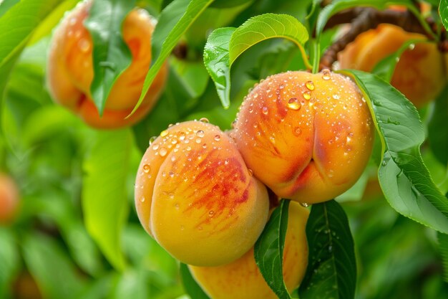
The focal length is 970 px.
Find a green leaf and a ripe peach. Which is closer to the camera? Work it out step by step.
Green leaf: pixel (106, 191), depth ≈ 69.2 cm
Ripe peach: pixel (200, 196), depth ≈ 47.3 cm
Compare the depths: 47.3 < 69.2
Closer: ripe peach
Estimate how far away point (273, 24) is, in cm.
48.2
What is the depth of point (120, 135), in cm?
68.0
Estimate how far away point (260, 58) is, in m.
0.591
